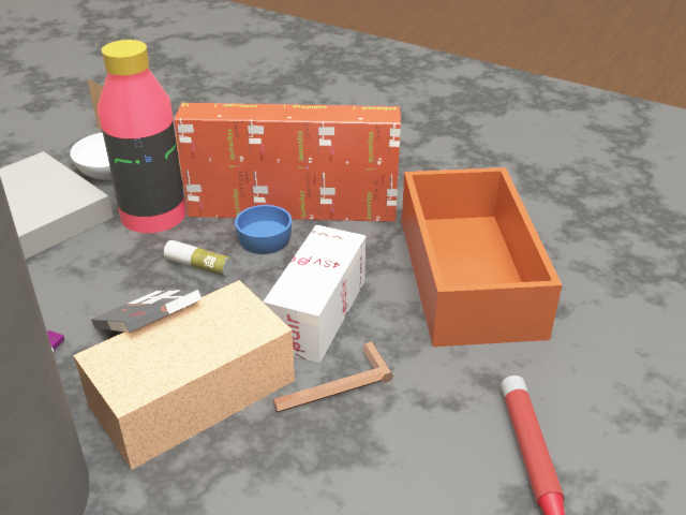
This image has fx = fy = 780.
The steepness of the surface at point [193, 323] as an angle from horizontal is 0 deg.
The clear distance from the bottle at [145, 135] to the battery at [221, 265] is 1.2 in.
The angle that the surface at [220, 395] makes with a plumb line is 0 deg.
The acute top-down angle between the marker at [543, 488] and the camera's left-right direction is 86 deg.
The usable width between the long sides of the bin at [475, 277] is 2.6 in.
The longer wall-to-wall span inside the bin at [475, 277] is 5.1 in.
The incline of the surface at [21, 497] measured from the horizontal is 89 deg.
